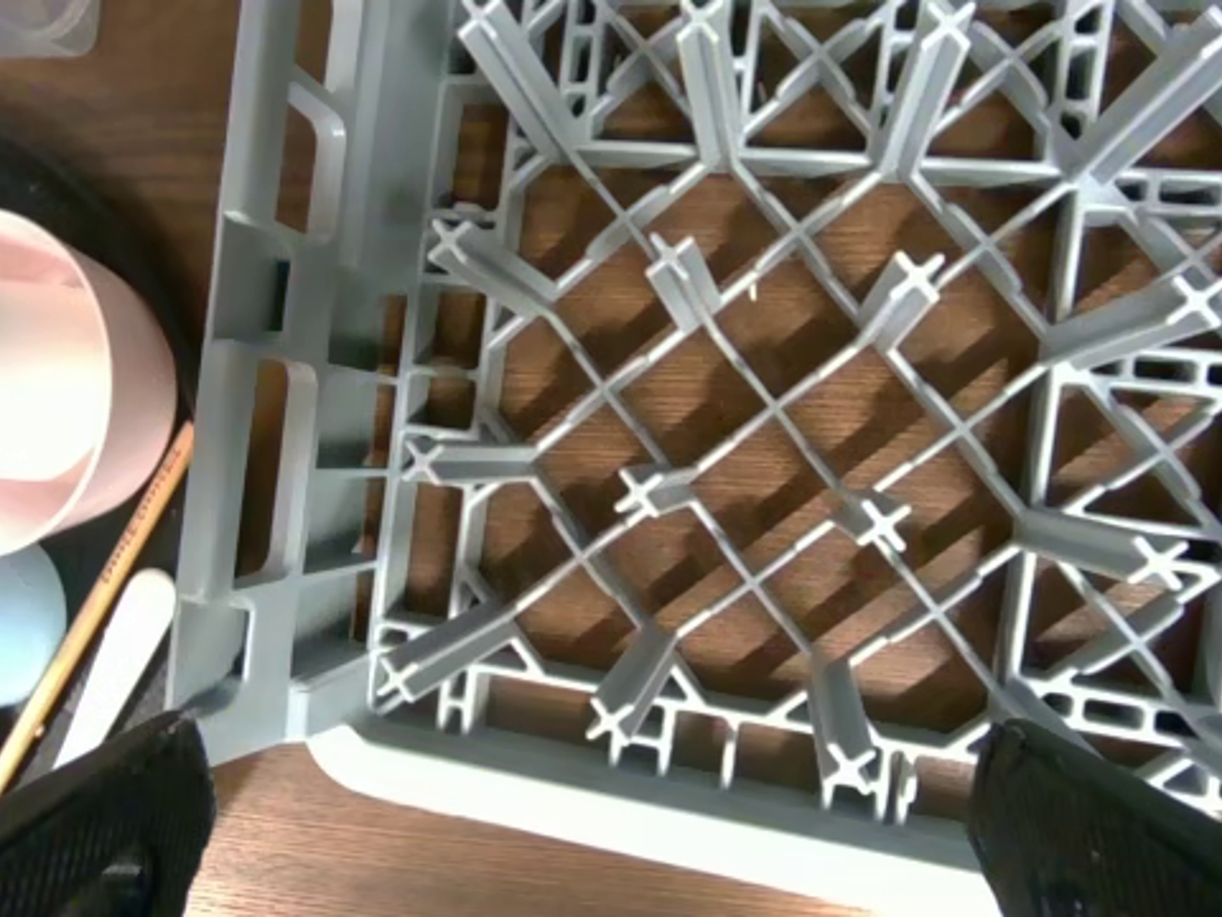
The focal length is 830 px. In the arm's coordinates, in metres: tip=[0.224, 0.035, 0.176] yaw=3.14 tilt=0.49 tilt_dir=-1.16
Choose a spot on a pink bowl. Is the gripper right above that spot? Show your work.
Pink bowl: pixel (138, 383)
Spot straight below the gripper: (713, 574)
Gap right in the picture ≈ -0.198 m
Gap up in the picture ≈ 0.064 m
Picture right, in the arm's axes = (cos(yaw), sin(yaw)) = (cos(3.14), sin(3.14)) = (-1.000, 0.002)
Picture up, in the arm's axes = (-sin(yaw), cos(yaw)) = (-0.002, -1.000)
Move = gap right × picture right + gap up × picture up = -0.198 × (-1.000, 0.002) + 0.064 × (-0.002, -1.000) = (0.198, -0.064) m
Target = tip + move = (0.224, 0.035) + (0.198, -0.064) = (0.422, -0.029) m
Length of the move = √(0.198² + (-0.064)²) = 0.208 m
Lined up (within 0.02 m)? 0.208 ≥ 0.02, so no
